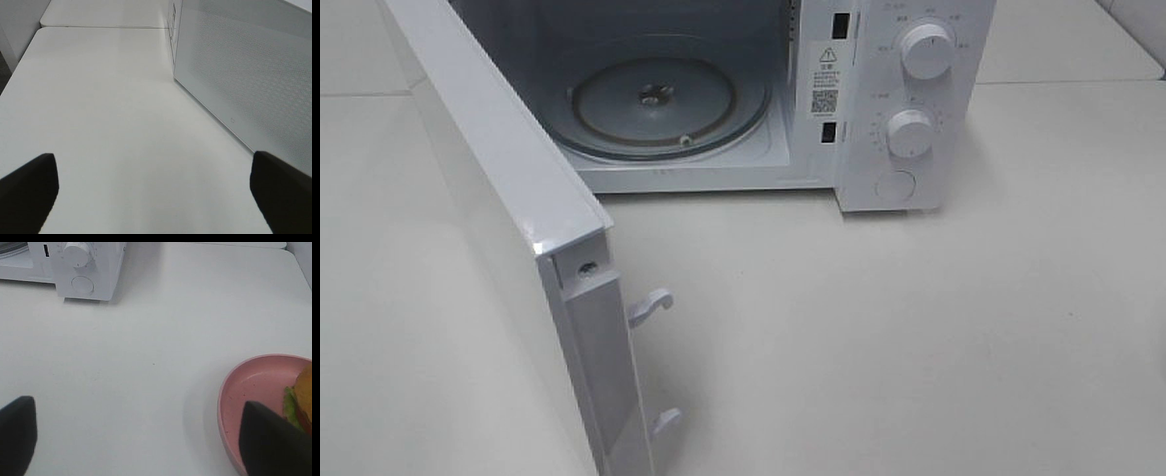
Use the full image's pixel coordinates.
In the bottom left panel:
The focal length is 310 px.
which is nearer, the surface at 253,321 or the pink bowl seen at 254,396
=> The pink bowl seen at 254,396
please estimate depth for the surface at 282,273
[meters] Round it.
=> 0.59m
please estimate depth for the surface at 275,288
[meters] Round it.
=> 0.56m
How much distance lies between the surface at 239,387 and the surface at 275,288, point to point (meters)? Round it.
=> 0.25m
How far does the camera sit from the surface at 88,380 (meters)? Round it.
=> 0.43m
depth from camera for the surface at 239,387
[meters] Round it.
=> 0.40m
